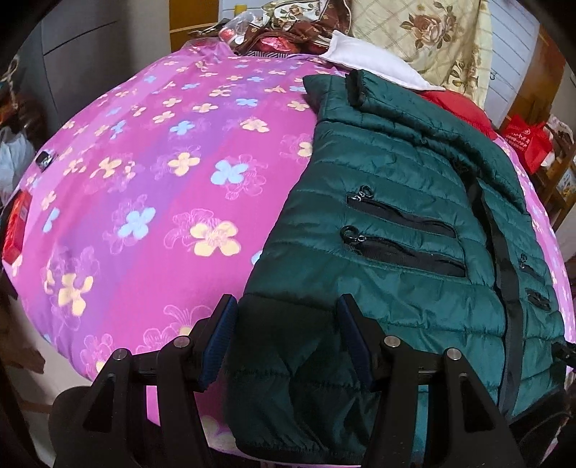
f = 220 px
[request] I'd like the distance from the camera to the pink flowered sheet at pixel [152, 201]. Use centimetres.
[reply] 18.4cm.
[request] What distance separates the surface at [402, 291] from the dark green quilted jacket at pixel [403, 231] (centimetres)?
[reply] 5.5cm.
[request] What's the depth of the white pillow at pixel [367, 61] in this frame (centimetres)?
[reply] 49.7cm.
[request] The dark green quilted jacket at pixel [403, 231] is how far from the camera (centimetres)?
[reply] 15.9cm.
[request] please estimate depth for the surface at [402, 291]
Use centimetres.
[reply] 12.6cm.
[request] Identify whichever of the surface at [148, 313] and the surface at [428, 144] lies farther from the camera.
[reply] The surface at [428, 144].
